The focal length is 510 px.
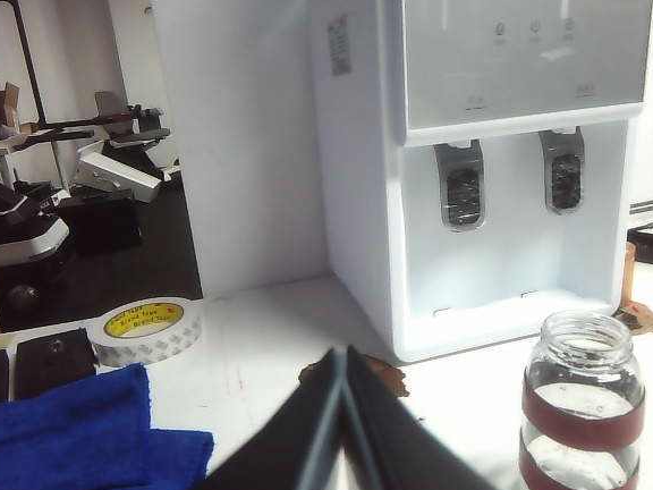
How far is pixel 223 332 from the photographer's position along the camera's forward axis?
0.55 metres

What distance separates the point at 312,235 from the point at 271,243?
5.0 centimetres

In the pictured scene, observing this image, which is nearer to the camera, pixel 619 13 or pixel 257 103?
pixel 619 13

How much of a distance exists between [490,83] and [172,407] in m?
0.37

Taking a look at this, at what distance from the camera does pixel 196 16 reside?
0.52 metres

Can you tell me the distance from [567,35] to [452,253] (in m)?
0.20

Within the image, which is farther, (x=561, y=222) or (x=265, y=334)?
(x=265, y=334)

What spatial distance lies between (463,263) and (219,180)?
0.28 metres

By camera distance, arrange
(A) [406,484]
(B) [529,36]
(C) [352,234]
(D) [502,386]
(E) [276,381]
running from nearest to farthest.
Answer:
(A) [406,484], (B) [529,36], (D) [502,386], (E) [276,381], (C) [352,234]

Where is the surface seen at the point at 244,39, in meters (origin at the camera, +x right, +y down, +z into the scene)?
(-0.085, -0.212, 0.531)

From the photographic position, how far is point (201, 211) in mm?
583

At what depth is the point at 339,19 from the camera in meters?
0.46

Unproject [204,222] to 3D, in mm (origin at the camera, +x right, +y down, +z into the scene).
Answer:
(-138, -25, 587)

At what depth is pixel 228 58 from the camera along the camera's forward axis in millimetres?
534

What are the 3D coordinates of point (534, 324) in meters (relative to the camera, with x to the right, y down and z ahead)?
(0.185, 0.071, 0.457)

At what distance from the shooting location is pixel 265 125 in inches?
22.23

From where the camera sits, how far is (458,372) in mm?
439

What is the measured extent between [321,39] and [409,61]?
17.8cm

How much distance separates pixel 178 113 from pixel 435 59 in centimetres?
29.3

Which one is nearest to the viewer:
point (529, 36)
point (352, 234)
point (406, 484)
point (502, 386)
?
point (406, 484)

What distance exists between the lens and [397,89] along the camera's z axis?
37.9 centimetres

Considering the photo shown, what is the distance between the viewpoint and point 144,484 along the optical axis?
371 millimetres

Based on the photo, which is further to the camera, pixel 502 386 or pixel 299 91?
pixel 299 91
